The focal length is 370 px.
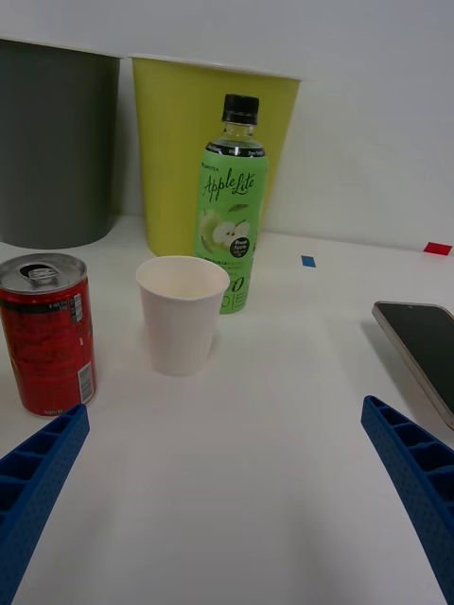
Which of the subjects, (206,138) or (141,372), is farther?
(206,138)

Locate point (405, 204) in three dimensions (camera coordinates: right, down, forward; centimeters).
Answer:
(29.5, -16.2, 60.5)

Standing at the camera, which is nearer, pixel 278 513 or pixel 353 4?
pixel 278 513

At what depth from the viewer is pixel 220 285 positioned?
0.969 feet

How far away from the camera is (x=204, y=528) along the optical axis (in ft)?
0.68

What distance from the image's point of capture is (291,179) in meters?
0.59

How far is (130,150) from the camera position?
0.56 metres

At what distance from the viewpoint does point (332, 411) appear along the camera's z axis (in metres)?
0.29

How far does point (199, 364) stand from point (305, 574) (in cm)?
16.4

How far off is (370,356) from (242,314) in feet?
0.45

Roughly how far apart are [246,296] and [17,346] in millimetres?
238

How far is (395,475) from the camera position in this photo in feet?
0.38

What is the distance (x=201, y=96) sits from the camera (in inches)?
14.37

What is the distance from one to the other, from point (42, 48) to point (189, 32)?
22.1cm

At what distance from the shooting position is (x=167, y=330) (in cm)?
27.8

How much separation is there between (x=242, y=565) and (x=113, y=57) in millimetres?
492

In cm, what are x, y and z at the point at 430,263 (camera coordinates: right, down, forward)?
(33.4, -6.5, 60.0)

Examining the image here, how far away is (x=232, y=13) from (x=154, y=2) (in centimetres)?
10.2

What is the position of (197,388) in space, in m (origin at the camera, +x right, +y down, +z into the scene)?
(-0.023, 0.069, 0.301)

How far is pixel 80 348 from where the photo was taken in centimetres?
23.8

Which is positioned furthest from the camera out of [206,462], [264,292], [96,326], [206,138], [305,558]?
[264,292]

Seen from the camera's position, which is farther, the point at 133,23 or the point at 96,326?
the point at 133,23

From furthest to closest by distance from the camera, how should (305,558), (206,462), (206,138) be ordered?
(206,138) → (206,462) → (305,558)
